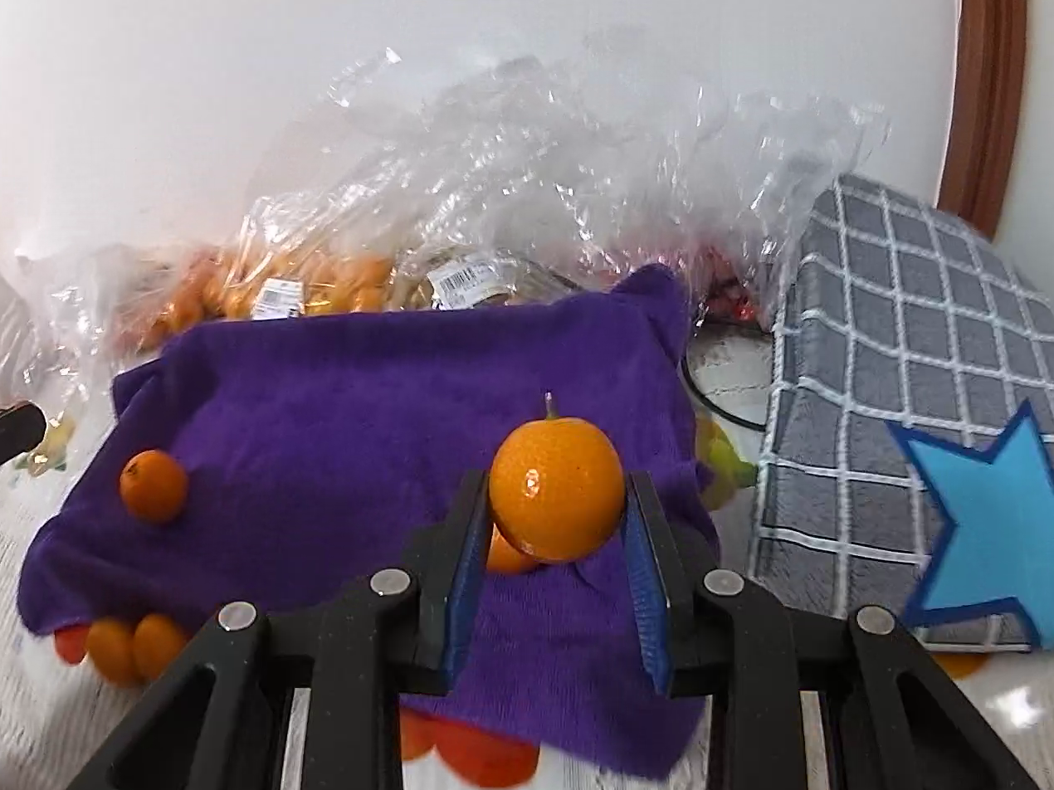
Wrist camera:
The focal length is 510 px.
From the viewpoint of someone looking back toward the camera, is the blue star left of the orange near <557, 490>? Yes
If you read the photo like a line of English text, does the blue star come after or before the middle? After
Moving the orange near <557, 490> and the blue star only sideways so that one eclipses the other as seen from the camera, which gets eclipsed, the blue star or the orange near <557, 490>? The blue star
